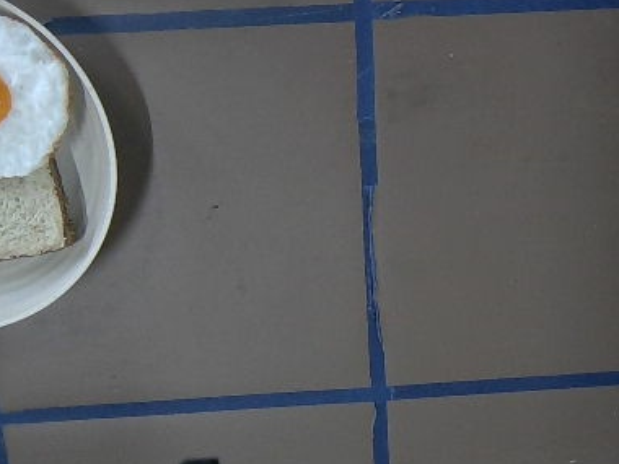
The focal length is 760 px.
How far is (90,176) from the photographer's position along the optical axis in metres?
0.453

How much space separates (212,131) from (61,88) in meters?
0.083

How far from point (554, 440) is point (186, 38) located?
341 mm

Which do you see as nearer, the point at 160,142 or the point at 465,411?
the point at 160,142

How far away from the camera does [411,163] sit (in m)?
0.446

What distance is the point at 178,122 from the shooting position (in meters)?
0.447

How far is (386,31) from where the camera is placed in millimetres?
426

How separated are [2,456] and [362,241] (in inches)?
10.59

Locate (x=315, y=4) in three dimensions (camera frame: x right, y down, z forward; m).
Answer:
(0.003, -0.129, 0.424)

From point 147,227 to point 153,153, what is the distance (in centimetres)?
4.5

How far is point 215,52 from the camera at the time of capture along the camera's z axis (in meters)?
0.435

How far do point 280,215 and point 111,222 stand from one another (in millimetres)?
100

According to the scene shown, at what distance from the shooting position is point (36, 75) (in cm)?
41.8

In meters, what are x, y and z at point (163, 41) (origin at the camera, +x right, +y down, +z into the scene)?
(-0.082, -0.108, 0.435)

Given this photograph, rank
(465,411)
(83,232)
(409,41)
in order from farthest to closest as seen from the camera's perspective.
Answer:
(465,411) → (83,232) → (409,41)

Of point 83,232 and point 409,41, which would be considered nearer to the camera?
point 409,41

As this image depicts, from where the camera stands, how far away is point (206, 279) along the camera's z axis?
472 mm

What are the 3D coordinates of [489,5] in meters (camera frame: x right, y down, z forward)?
(0.102, -0.129, 0.418)

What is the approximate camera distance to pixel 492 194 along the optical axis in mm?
448

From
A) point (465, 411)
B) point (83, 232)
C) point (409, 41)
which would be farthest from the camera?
point (465, 411)

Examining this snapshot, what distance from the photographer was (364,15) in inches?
16.70

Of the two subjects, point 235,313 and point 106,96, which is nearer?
point 106,96

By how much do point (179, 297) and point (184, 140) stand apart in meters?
0.097
